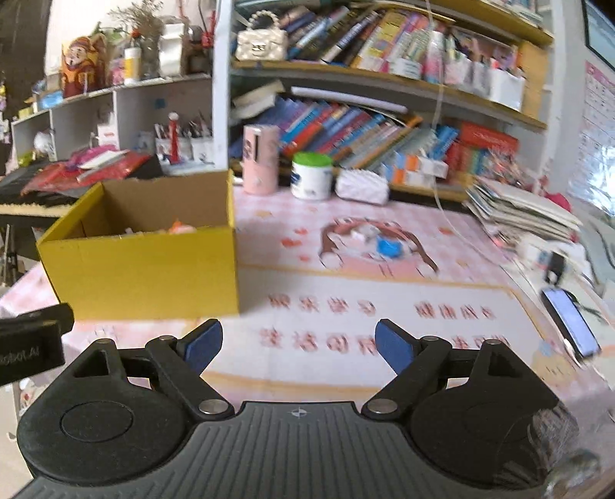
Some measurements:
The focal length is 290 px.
point (438, 27) camera range = 53.5 centimetres
point (292, 244) observed depth = 50.0 centimetres
farther-by point (447, 96) vs point (317, 329) = 33.4 centimetres
point (493, 148) depth from viewpoint = 68.6 centimetres
